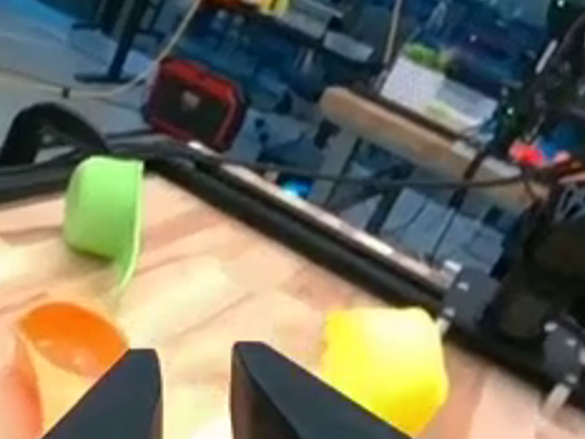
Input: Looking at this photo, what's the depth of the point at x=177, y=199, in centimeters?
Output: approximately 77.3 cm
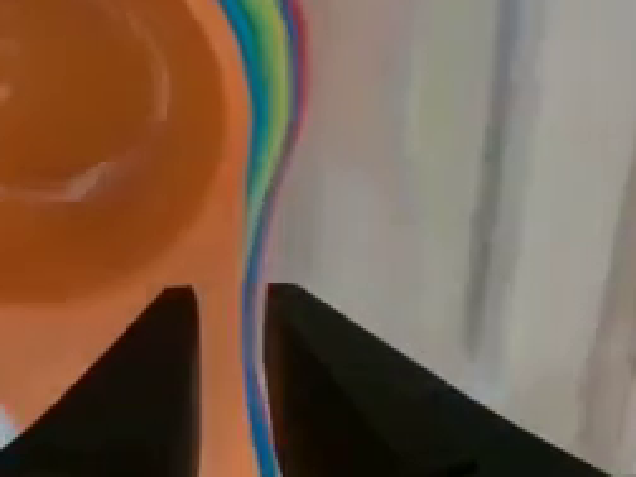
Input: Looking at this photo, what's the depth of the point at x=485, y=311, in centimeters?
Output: approximately 22.6 cm
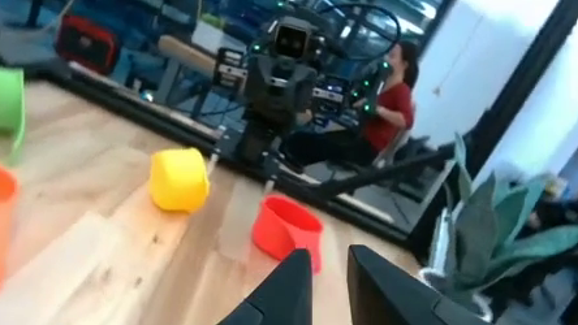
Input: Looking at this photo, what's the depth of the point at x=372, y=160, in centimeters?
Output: approximately 258.0 cm
